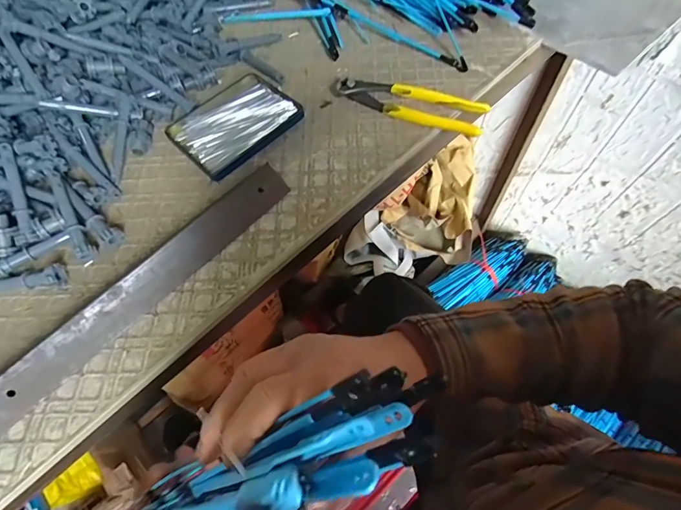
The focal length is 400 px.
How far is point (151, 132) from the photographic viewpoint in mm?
449

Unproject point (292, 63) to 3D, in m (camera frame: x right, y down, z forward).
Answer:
(-0.059, -0.235, 0.497)

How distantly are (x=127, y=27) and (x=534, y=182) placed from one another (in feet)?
2.661

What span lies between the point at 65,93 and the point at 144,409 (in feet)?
2.815

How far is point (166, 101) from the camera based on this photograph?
17.82 inches

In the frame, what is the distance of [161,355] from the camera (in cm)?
33.6

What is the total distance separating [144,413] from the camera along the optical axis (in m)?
1.031

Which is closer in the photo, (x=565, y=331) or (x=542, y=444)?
(x=565, y=331)

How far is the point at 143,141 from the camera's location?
42.9 centimetres

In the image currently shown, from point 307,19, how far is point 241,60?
0.113 meters

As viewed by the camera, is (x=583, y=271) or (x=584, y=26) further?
(x=583, y=271)

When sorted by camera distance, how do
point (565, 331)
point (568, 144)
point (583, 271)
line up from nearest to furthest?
point (565, 331), point (568, 144), point (583, 271)

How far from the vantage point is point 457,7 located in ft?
1.590

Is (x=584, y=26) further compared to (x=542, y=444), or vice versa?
(x=584, y=26)

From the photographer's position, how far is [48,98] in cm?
40.7

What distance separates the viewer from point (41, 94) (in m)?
0.408

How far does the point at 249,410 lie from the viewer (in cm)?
19.1

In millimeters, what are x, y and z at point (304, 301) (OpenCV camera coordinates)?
(-92, 119, 1040)

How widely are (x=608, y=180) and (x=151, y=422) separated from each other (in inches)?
46.18

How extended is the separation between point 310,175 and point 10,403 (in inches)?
12.42

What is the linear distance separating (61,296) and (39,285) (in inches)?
0.87

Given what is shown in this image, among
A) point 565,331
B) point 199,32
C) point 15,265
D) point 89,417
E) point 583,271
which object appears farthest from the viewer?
point 583,271

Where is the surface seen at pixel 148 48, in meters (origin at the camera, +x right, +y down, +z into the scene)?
(-0.228, -0.246, 0.480)
